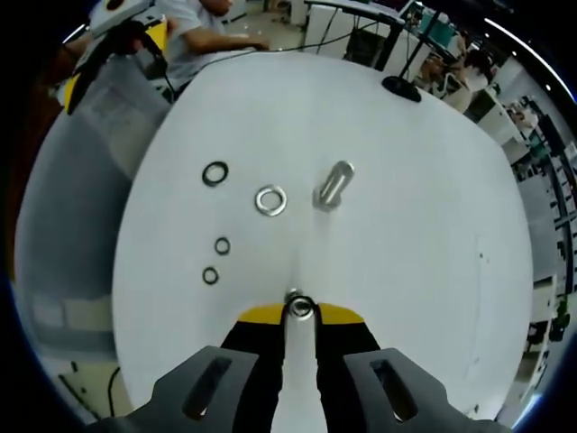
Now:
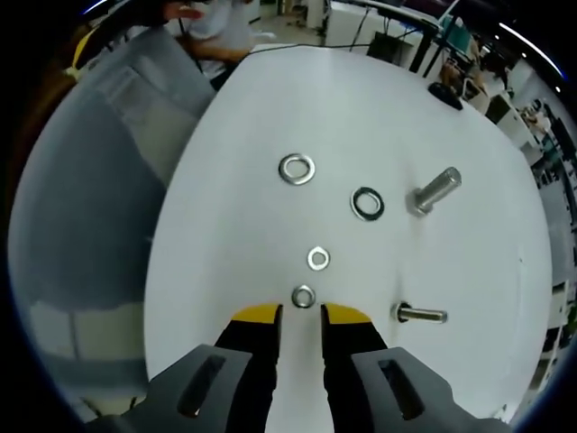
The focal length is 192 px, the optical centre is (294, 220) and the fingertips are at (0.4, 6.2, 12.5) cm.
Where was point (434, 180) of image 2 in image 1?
[331, 175]
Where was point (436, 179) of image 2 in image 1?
[332, 173]
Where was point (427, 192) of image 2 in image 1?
[327, 186]
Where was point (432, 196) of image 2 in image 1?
[333, 190]
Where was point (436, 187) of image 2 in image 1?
[334, 181]
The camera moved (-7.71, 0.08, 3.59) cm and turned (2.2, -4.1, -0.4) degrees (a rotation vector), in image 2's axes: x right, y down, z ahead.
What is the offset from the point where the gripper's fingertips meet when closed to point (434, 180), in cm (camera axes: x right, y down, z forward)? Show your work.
Match in image 1: (331, 175)
Lens distortion: too large to triangulate
Estimated depth ≈ 13.6 cm
Right of the camera ≈ 12.5 cm
Down from the camera ≈ -3.6 cm
Offset = (right, down, depth) - fingertips = (12.5, -3.6, 13.6) - (0.4, 6.2, 12.5) = (12.1, -9.8, 1.1) cm
Would the fingertips close on that exact spot? no
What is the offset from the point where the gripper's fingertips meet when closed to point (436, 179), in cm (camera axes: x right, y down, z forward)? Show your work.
Match in image 1: (332, 173)
Lens distortion: too large to triangulate
Estimated depth ≈ 13.2 cm
Right of the camera ≈ 12.5 cm
Down from the camera ≈ -3.7 cm
Offset = (right, down, depth) - fingertips = (12.5, -3.7, 13.2) - (0.4, 6.2, 12.5) = (12.1, -9.9, 0.7) cm
Would the fingertips close on that exact spot? no
